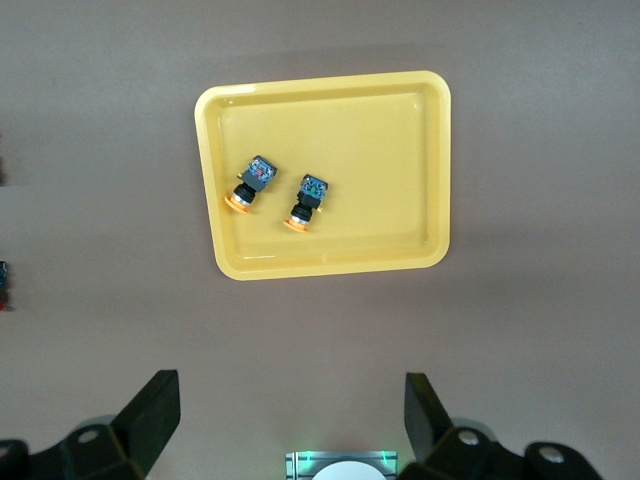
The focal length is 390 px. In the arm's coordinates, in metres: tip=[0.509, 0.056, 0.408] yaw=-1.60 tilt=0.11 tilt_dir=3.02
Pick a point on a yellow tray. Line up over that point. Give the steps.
Yellow tray: at (370, 134)
Going straight down, the gripper lands at: (314, 218)
Gap right in the image ≈ 0.079 m
Gap up in the image ≈ 0.116 m
Image right, in the arm's axes = (cos(yaw), sin(yaw)) = (cos(-1.60), sin(-1.60)) = (-0.029, -1.000)
Image up, in the arm's axes = (-sin(yaw), cos(yaw)) = (1.000, -0.029)
Move = gap right · image right + gap up · image up = 0.079 · (-0.029, -1.000) + 0.116 · (1.000, -0.029) = (0.114, -0.082) m
Goal = tip + move = (0.509, 0.056) + (0.114, -0.082) = (0.623, -0.026) m
Length of the move = √(0.114² + (-0.082)²) = 0.140 m
Lined up before moving (within 0.02 m)? 0.140 ≥ 0.02, so no
